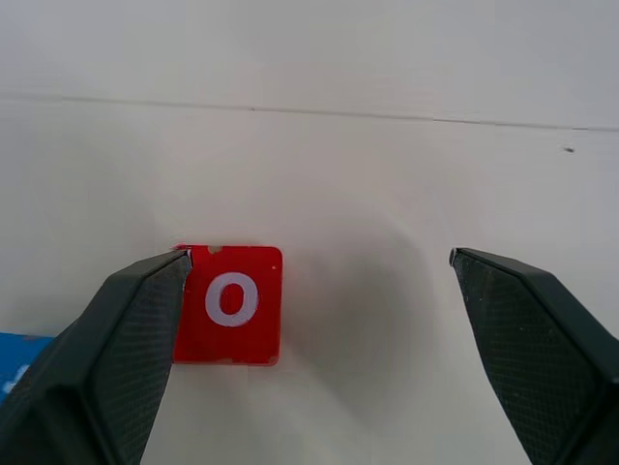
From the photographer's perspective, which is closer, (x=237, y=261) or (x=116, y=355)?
(x=116, y=355)

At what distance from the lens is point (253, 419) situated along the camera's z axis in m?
0.106

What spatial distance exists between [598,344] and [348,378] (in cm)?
6.8

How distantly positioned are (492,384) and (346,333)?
1.77 inches

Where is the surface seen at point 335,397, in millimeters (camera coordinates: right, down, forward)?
(9, 48, 111)

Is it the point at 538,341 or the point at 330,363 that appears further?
the point at 330,363

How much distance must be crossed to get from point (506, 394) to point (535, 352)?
1.5cm

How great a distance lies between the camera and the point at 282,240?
0.129 m

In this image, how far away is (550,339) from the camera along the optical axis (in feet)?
0.209

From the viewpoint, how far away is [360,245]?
0.130 meters

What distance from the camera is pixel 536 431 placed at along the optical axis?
68 millimetres

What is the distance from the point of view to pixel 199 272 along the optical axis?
4.47 inches

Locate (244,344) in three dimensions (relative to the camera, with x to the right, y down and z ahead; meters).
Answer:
(-0.017, 0.031, 0.107)

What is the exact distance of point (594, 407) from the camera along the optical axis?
0.056 meters

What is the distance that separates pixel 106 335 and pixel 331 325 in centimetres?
7.2

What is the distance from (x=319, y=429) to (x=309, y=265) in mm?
49

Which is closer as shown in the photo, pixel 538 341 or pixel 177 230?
pixel 538 341

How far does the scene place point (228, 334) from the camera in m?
0.107

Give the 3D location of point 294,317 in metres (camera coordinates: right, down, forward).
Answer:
(-0.003, 0.026, 0.119)

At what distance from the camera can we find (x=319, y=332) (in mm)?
117
